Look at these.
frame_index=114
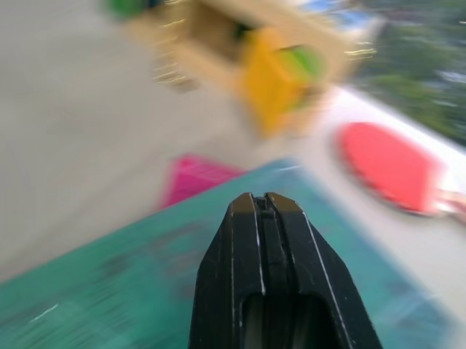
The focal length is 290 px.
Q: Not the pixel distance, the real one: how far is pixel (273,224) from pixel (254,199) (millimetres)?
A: 17mm
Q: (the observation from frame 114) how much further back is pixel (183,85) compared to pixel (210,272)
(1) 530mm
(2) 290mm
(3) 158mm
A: 2
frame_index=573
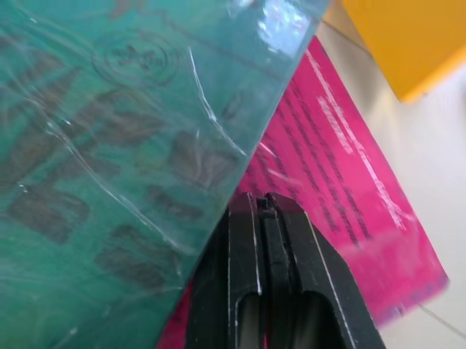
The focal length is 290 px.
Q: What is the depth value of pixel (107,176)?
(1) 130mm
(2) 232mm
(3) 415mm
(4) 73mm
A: 4
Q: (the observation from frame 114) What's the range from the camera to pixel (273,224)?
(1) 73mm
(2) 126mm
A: 1
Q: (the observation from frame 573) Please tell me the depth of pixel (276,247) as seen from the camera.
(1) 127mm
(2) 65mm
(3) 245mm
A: 2
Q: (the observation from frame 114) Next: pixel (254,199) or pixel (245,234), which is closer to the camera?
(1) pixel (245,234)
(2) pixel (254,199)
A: 1
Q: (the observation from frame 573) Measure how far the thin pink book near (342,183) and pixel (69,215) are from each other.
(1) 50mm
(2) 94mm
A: 2
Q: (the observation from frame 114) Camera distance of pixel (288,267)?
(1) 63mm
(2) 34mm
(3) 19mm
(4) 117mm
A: 1
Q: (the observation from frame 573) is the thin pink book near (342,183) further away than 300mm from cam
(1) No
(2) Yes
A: 1
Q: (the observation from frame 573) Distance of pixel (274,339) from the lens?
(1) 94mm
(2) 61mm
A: 2
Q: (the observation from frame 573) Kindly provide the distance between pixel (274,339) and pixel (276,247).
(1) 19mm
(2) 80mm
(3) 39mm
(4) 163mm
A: 1
